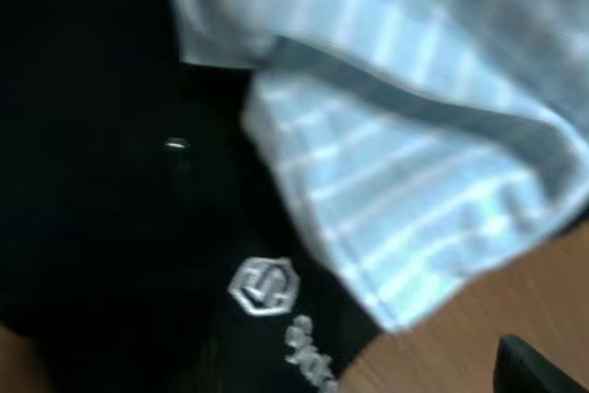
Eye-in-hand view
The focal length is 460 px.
**Question:** Distance from the jaw tips to the striped cloth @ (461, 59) along the approach axis in centimetres? Answer in a sentence.
**Answer:** The approach-axis offset between the TCP and the striped cloth is 4.6 centimeters.

**Question:** Sideways, where's the striped cloth compared to the fingertips in centimetres? Answer in a sentence.
**Answer:** The side-to-side move that centers the gripper on the striped cloth is 2.5 centimeters right.

**Question:** In the hand cam, gripper up or down to aim squarely at the striped cloth? Answer in a sentence.
**Answer:** For the fingers to point right at the striped cloth, the wrist-cam view says move up.

